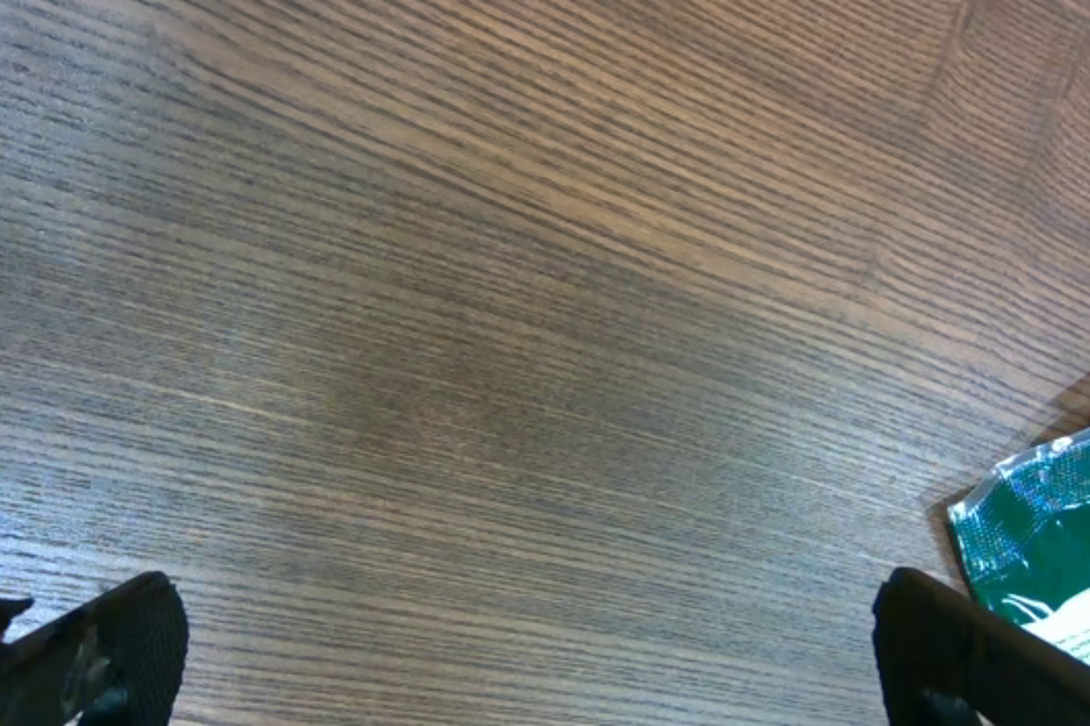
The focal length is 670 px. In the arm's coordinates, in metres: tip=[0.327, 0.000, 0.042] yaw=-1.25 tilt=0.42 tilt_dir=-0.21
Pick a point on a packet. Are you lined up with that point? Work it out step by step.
Packet: pixel (1072, 526)
Where the gripper would land: (475, 501)
Gap right in the image ≈ 0.167 m
Gap up in the image ≈ -0.015 m
Image right, in the arm's axes = (cos(yaw), sin(yaw)) = (cos(-1.25), sin(-1.25)) = (0.315, -0.949)
Image up, in the arm's axes = (-sin(yaw), cos(yaw)) = (0.949, 0.315)
Move = gap right × image right + gap up × image up = 0.167 × (0.315, -0.949) + (-0.015) × (0.949, 0.315) = (0.038, -0.163) m
Target = tip + move = (0.327, 0.000) + (0.038, -0.163) = (0.365, -0.163) m
Distance to move = √(0.038² + (-0.163)²) = 0.167 m
Lined up (within 0.02 m)? 0.167 ≥ 0.02, so no
